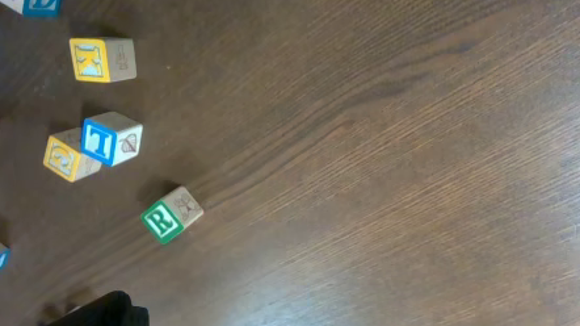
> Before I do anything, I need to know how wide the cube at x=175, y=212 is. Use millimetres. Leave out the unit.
30
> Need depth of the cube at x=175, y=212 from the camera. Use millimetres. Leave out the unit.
339
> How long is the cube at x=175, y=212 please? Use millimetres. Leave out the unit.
43
